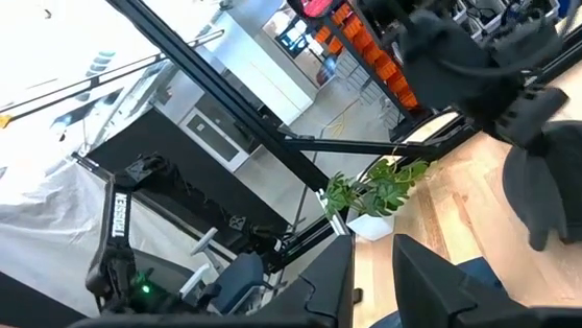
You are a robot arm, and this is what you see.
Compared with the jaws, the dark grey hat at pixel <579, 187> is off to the right.
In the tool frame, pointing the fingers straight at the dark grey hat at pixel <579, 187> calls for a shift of 23.2 centimetres right and 5.8 centimetres down.
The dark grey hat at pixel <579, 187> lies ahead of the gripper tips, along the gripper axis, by 21.6 centimetres.
